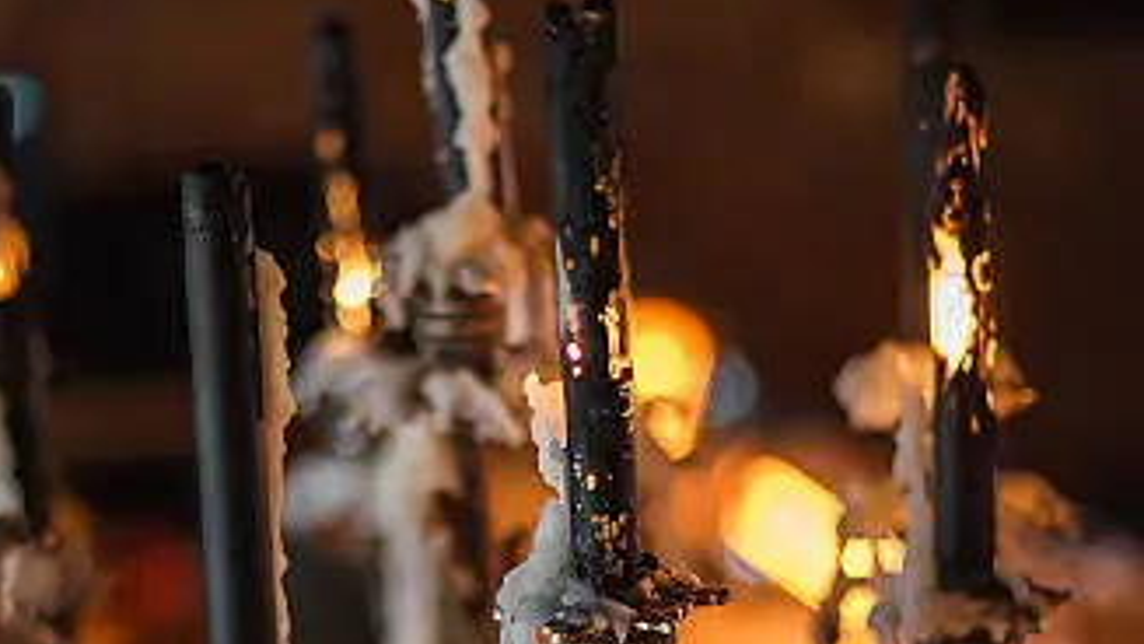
Does the width of the black candle at <596, 288> exceed 5 centimeters?

no

How far away does the black candle at <596, 288> sit from the point where this was shot? I need it in centimetres. Number only.

116.1

how long the black candle at <596, 288> is? I need it in centimetres. Number only.

18.9

